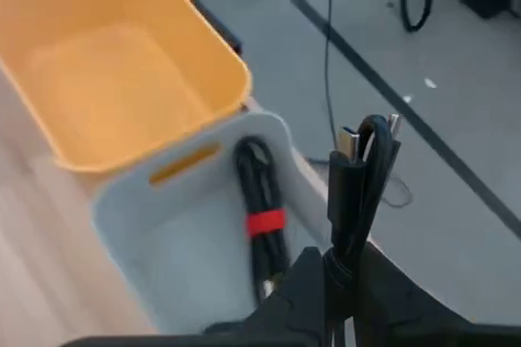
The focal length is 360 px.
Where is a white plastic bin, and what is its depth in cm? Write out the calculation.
Position in the image: (170, 214)
Edge pixels: (174, 146), (254, 300)
Apparent size = sqrt((254 - 174)**2 + (300 - 146)**2) = 174 px
Physical size ~ 12.6 cm
Distance from the camera = focal length * physical size / apparent size = 360 * 12.6 / 174 = 26.1 cm
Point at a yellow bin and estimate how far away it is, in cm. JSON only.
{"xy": [128, 75], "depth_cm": 33.0}
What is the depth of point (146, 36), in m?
0.35
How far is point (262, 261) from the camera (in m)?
0.26
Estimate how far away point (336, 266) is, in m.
0.10
